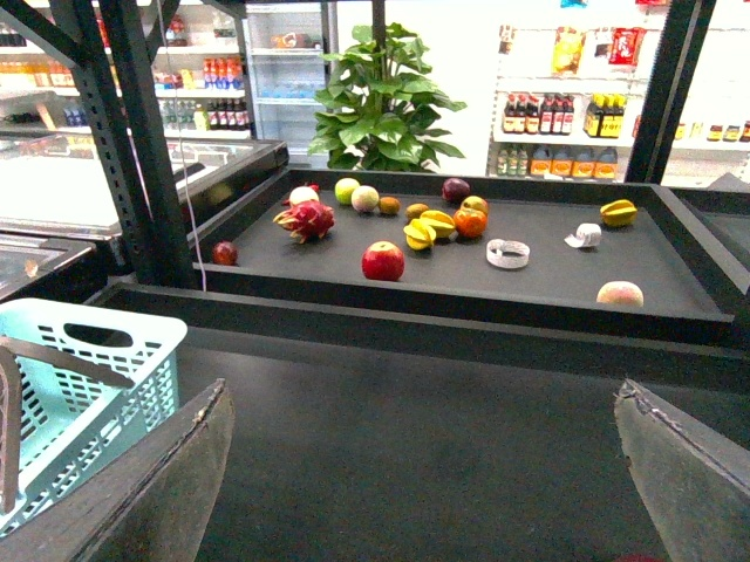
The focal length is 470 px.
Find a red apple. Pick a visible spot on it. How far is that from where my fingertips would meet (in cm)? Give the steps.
Where the fingertips would meet: at (412, 391), depth ≈ 10.0 cm
Red apple: at (383, 261), depth ≈ 101.1 cm
Forward = object depth − fingertip depth = 101.1 − 10.0 = 91.1 cm
Right of the fingertips ≈ 1.0 cm
Down from the fingertips ≈ -7.6 cm
Total distance = √(forward² + right² + down²) = √(91.1² + 1.0² + (-7.6)²) = 91.4 cm
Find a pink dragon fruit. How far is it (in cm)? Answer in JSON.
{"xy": [307, 218], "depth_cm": 118.3}
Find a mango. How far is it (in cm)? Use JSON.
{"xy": [618, 211], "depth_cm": 125.1}
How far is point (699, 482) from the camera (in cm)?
7.6
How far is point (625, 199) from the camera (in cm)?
129.2
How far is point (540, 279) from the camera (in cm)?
102.5
